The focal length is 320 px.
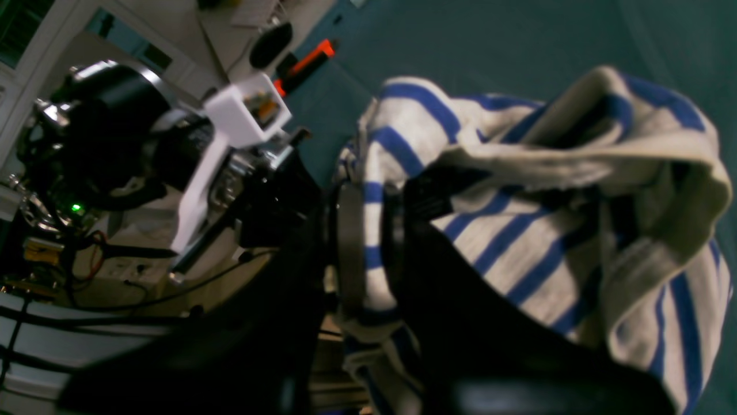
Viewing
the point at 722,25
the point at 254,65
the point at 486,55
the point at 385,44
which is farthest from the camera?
the point at 254,65

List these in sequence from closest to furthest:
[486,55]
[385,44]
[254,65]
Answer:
[486,55] < [385,44] < [254,65]

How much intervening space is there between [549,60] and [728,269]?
177mm

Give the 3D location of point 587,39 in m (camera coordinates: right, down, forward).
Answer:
(0.162, -0.125, 0.233)

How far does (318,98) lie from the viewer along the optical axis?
1.361ft

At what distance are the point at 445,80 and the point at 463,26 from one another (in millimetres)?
64

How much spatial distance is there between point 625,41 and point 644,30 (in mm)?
12

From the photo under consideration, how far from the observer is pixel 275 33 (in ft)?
1.791

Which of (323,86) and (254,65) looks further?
(254,65)

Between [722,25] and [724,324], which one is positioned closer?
[724,324]

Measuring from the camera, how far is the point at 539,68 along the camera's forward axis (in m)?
0.247

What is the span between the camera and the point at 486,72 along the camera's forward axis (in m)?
0.275

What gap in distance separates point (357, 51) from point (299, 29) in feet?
0.607

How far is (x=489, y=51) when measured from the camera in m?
0.281

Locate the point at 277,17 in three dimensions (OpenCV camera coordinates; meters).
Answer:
(-0.176, -0.363, 0.599)

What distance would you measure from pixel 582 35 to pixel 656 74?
6.3 centimetres

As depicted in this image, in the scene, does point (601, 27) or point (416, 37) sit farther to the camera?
point (416, 37)

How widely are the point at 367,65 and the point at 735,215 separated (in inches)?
13.34

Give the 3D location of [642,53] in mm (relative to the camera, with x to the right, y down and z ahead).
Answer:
(181, -102, 206)

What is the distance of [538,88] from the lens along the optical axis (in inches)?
9.53

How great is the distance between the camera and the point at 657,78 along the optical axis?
0.642 feet

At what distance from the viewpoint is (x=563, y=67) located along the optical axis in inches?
9.25

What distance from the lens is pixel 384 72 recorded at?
1.162 feet
